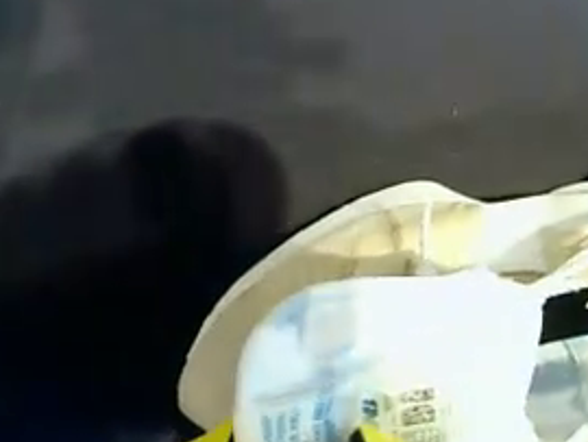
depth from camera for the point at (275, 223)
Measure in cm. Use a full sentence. From where the picture was taken, the point at (275, 223) is about 19.0 cm away.
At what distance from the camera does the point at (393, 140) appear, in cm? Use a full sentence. As far as I can tell, the point at (393, 140) is 20.4 cm from the camera.
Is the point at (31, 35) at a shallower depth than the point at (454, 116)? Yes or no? Yes
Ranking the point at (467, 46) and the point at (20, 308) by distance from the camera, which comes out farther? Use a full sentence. Comparing the point at (20, 308) and the point at (467, 46), the more distant object is the point at (467, 46).
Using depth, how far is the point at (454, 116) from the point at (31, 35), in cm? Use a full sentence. The straight-line distance between the point at (454, 116) and the point at (31, 35) is 19.7 cm.
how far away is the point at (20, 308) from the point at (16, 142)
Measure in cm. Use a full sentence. The direct distance between the point at (16, 142) and the point at (20, 308) works out to 6.7 cm.
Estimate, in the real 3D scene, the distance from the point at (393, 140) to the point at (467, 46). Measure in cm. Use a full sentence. The direct distance between the point at (393, 140) and the point at (467, 46) works out to 7.1 cm.
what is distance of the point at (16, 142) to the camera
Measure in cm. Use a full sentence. Seen from the camera, the point at (16, 142) lies at a depth of 16.1 cm.
